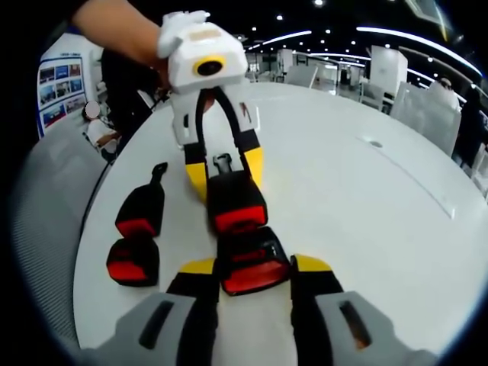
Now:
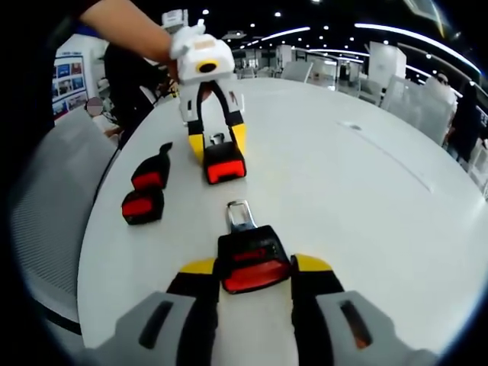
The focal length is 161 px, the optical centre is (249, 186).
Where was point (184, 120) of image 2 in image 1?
[180, 142]
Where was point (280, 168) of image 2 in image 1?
[305, 209]
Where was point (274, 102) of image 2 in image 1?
[283, 111]
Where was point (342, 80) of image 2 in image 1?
[343, 84]
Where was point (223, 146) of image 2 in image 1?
[232, 177]
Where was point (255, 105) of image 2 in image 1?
[263, 115]
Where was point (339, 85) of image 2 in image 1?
[340, 89]
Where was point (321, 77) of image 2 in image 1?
[321, 81]
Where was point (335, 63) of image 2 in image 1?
[336, 67]
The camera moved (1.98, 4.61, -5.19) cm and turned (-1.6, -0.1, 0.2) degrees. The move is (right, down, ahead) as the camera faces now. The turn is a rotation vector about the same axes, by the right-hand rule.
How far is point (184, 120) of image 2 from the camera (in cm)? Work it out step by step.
In image 1: (180, 142)
Lens distortion: too large to triangulate
Depth by eye ≈ 20.2 cm
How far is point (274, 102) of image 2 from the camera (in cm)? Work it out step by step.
In image 1: (283, 111)
Lens distortion: too large to triangulate
Depth by eye ≈ 50.7 cm
